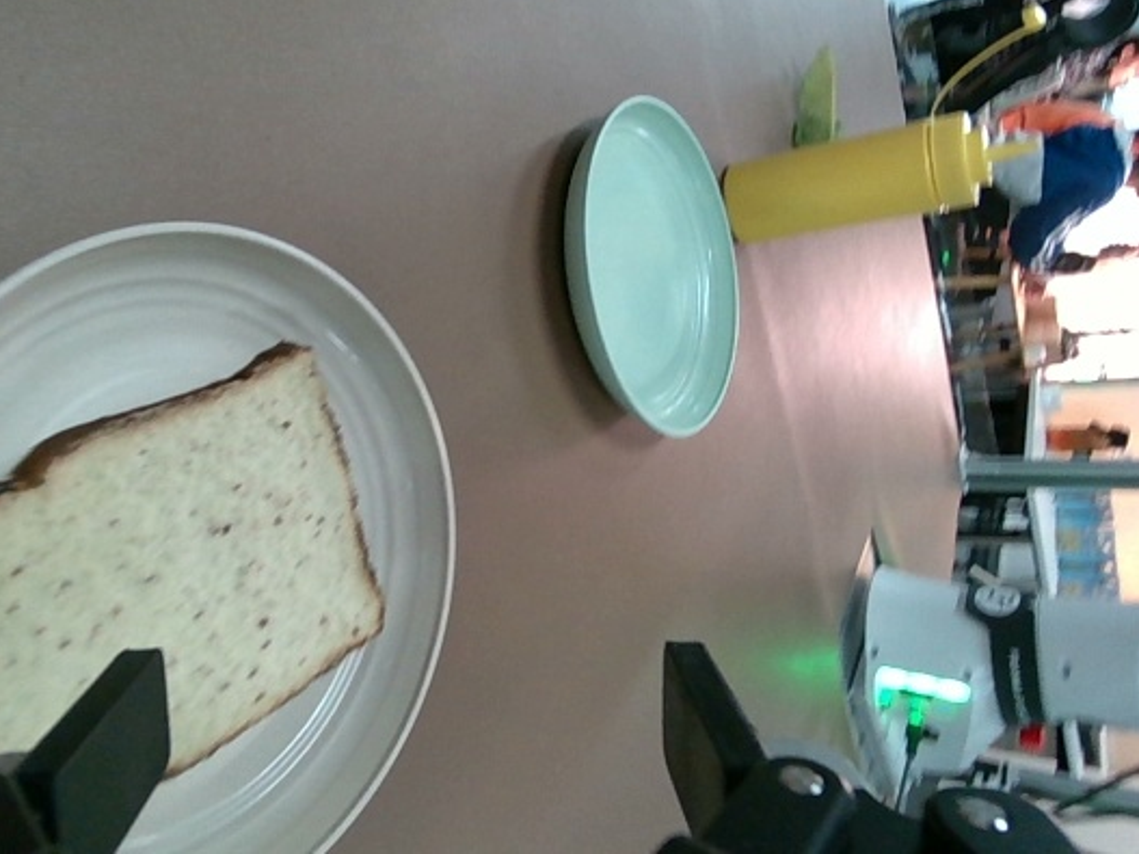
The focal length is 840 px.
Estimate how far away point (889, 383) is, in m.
1.037
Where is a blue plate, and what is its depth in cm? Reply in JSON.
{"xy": [647, 232], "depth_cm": 52.3}
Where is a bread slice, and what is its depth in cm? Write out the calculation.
Position in the image: (186, 524)
Opposite edges: (72, 431), (204, 757)
Size in the image = √((204 - 72)² + (757 - 431)²) = 352 px
Real size ≈ 10.2 cm
Distance = focal length · real size / size in the image = 840 · 10.2 / 352 = 24.3 cm
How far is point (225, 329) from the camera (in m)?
0.271
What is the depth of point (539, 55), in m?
0.451
